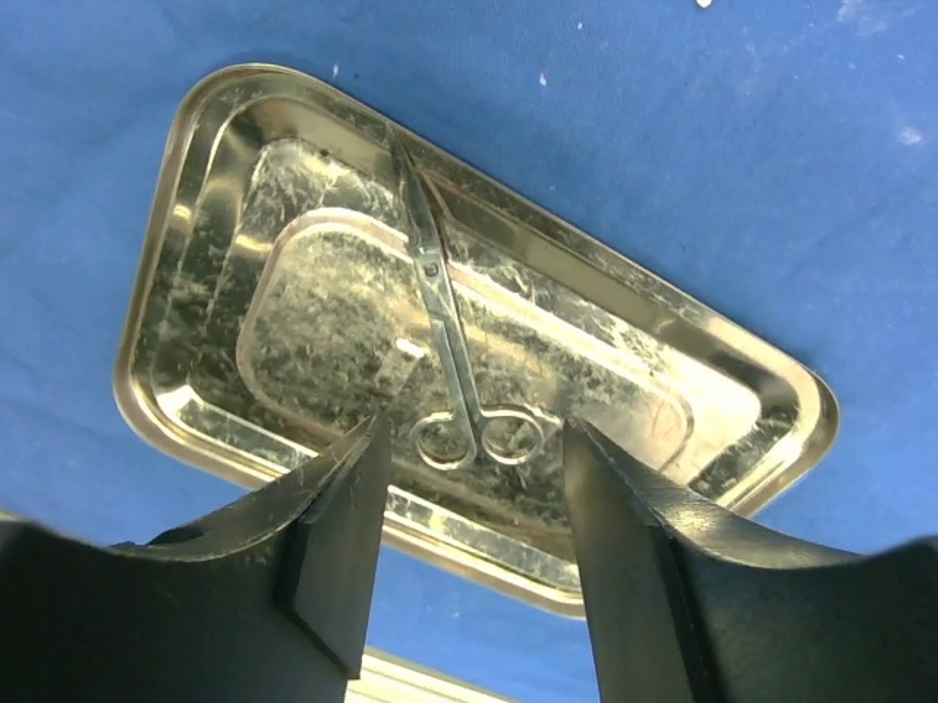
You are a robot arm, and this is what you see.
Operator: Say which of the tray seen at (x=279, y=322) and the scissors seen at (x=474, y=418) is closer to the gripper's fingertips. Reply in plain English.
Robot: Comparing the tray seen at (x=279, y=322) with the scissors seen at (x=474, y=418), the fingertips are nearer to the scissors.
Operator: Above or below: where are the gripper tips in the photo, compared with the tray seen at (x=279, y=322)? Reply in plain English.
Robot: In the photo, the gripper tips are below the tray seen at (x=279, y=322).
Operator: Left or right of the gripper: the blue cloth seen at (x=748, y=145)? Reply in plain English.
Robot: The side of the gripper that the blue cloth seen at (x=748, y=145) is on is the right.
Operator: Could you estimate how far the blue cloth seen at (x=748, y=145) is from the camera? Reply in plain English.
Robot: From where the picture was taken, the blue cloth seen at (x=748, y=145) is about 16.2 cm away.
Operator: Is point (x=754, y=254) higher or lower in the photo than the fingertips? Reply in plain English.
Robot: In the photo, point (x=754, y=254) appears higher than the fingertips.
